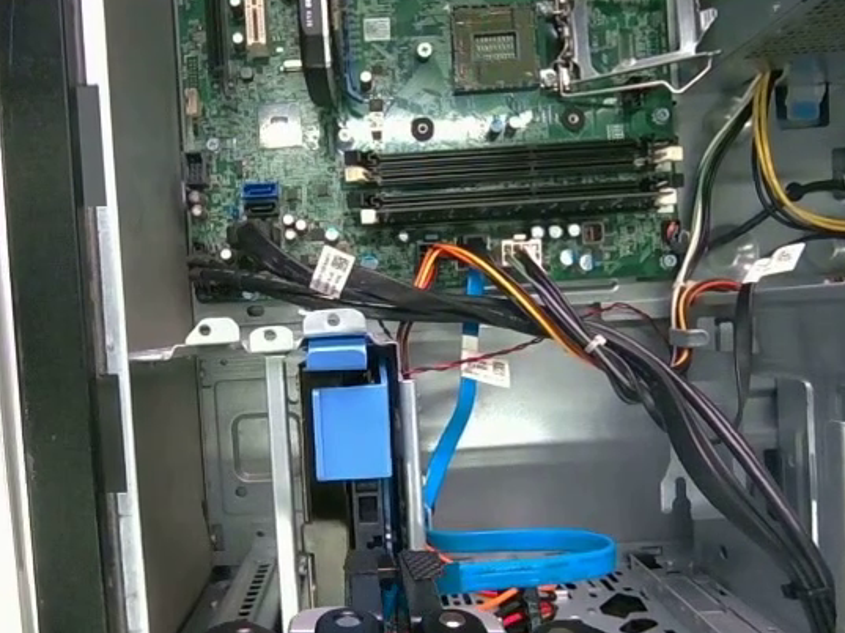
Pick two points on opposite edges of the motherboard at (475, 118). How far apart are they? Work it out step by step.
Physical span ≈ 24.3 cm
Edge pixels: (183, 118), (672, 118)
Apparent span = 672 - 183 = 489 px
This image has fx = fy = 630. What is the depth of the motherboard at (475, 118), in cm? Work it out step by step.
Distance from the camera = focal length × physical span / apparent span = 630 × 24.3 / 489 = 31.3 cm
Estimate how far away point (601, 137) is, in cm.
30.8
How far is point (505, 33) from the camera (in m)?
0.307
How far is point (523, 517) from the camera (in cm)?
33.2
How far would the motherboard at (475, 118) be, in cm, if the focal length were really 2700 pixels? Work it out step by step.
Distance from the camera = focal length × physical span / apparent span = 2700 × 24.3 / 489 = 134.2 cm
